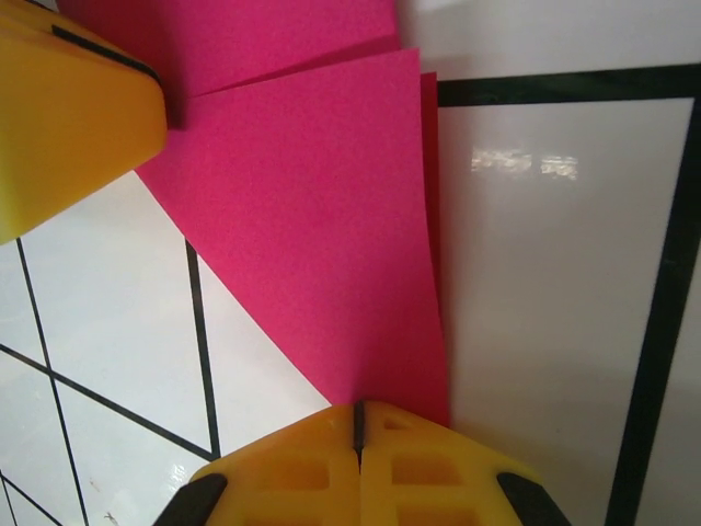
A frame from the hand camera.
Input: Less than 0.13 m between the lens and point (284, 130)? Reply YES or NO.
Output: YES
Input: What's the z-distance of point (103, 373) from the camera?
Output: 0.16 m
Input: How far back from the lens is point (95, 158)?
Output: 0.08 m
